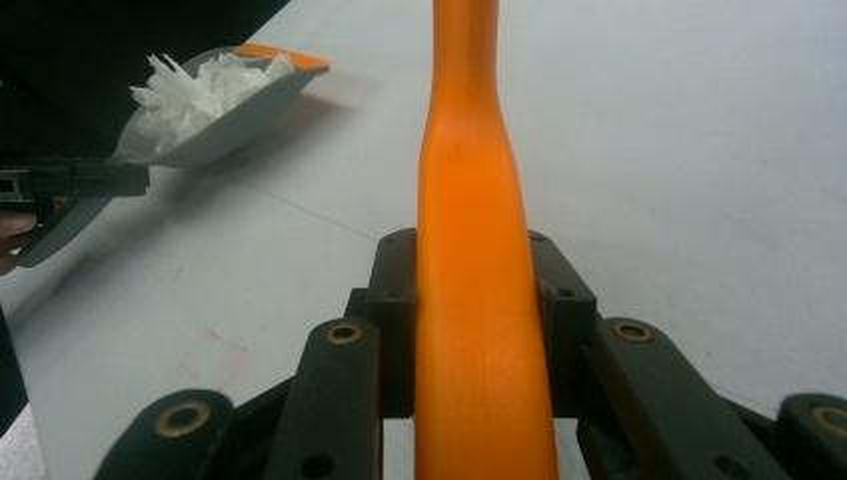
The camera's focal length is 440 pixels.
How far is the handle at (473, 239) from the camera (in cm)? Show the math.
Actual span ≈ 2.3 cm
Endpoints: (416, 239), (530, 239)
Span in pixels = 530 − 416 = 114 px
Distance = focal length × actual span / span in pixels = 440 × 2.3 / 114 = 8.9 cm
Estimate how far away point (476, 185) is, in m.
0.094
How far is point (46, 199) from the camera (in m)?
0.300
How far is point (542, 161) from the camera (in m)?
0.224
